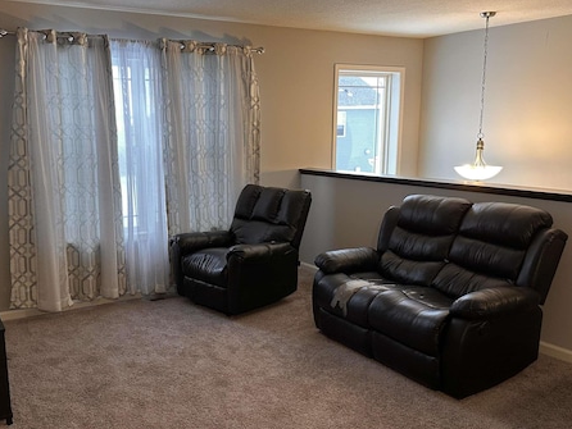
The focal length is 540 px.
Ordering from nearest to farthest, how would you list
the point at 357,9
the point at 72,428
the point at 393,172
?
the point at 72,428 < the point at 357,9 < the point at 393,172

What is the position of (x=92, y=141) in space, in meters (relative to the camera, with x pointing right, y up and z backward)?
(-1.56, 0.59, -4.25)

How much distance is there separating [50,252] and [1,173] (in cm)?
71

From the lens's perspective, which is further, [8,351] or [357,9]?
[357,9]

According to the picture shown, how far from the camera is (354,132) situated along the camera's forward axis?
20.6ft

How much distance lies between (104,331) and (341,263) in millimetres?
1823

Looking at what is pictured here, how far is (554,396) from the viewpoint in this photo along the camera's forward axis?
9.99 feet

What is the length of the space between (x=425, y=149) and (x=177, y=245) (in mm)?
3338

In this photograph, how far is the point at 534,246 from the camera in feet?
10.7

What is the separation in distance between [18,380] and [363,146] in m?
4.52

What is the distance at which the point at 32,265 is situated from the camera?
13.4ft

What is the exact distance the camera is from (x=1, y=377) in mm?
2546

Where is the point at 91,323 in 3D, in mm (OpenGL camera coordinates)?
(-1511, -847, -4049)

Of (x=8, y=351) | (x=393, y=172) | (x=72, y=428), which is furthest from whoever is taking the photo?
(x=393, y=172)

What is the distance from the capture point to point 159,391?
2993mm

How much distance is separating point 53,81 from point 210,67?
141 cm

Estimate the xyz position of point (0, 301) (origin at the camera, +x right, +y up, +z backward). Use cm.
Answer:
(-227, -69, -409)

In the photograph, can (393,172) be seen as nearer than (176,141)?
No

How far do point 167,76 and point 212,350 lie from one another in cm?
235

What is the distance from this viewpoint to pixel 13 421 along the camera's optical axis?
2616mm

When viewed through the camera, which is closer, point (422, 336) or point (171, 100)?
point (422, 336)

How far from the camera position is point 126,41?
14.2ft

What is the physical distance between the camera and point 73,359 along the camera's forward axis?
3389 millimetres
